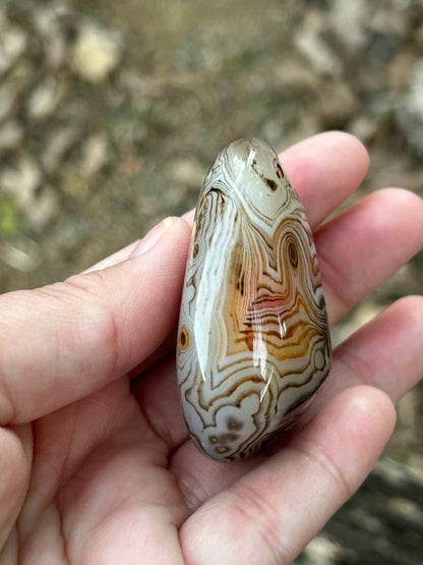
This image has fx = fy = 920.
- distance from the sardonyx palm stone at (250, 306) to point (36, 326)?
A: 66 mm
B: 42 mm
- B
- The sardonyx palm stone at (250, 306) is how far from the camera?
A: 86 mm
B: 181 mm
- B
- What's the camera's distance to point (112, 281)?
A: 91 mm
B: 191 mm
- B
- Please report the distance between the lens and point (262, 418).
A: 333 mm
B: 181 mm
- B
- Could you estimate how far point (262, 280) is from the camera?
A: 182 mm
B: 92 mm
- A
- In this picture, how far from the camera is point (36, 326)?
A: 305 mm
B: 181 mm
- B
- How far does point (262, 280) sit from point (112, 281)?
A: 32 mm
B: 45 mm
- A
